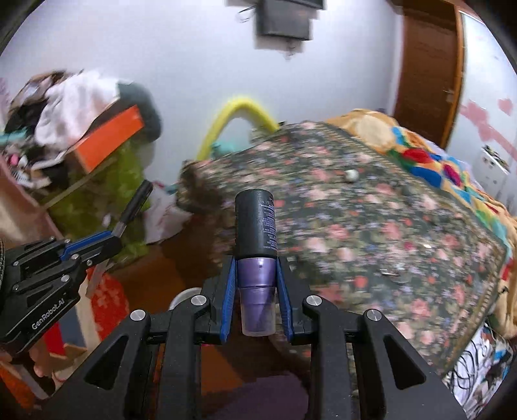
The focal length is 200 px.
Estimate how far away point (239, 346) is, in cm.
63.4
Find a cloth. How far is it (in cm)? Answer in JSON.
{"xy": [343, 232], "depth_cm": 41.8}
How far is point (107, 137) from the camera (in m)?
0.447
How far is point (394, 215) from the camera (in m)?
0.439
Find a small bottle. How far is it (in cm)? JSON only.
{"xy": [255, 235], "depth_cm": 11.1}
